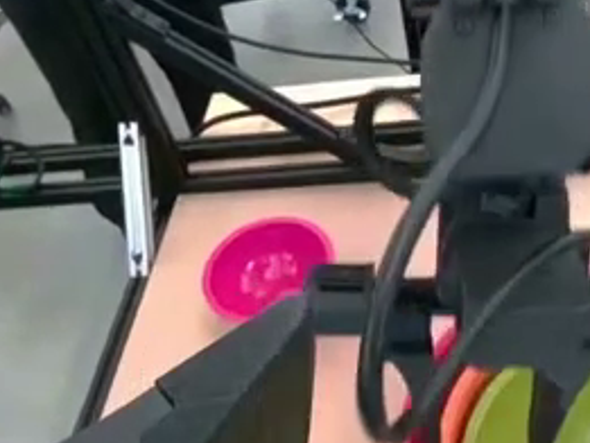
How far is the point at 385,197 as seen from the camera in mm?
769

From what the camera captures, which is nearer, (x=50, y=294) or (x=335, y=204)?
(x=335, y=204)

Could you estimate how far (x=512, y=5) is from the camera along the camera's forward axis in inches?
9.46

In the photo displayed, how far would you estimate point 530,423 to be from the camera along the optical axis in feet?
1.30

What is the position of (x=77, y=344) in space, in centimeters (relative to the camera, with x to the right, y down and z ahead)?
(-54.3, 31.3, 194.3)

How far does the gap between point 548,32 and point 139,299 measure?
586 mm

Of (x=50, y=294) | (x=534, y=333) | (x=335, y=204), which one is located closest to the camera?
(x=534, y=333)

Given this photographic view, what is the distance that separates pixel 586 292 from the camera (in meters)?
0.28

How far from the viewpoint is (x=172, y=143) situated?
814mm

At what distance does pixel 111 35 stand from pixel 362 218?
300 mm

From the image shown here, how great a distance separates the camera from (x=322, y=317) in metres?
0.33

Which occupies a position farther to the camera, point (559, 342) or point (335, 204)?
point (335, 204)

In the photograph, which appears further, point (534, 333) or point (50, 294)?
point (50, 294)

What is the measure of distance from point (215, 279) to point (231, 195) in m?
0.17

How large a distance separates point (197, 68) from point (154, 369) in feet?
0.93

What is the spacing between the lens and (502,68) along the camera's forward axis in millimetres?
242

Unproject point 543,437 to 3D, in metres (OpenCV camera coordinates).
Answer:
(0.133, 0.115, 0.379)

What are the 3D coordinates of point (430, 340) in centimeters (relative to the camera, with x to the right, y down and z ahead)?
(6.4, 5.5, 33.7)

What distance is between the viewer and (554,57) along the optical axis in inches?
9.47

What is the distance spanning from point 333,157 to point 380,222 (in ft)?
0.38

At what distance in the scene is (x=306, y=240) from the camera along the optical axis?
2.274 ft

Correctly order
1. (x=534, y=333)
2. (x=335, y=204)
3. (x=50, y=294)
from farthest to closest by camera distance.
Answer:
(x=50, y=294) > (x=335, y=204) > (x=534, y=333)

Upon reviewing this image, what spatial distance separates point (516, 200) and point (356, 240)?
437 millimetres
